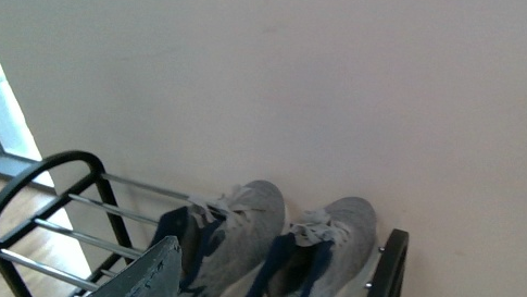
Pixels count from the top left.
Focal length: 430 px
### Tell me which way, left or right, the TCP should go for the grey sneaker at (318,263).
Left.

### Looking through the gripper camera, what's the vertical distance between the gripper's aim line and the grey sneaker at (318,263) in centimeters?
20.9 cm down.

### Would the gripper still be short of the grey sneaker at (318,263) after advancing 9 cm in the direction it points?
Yep.

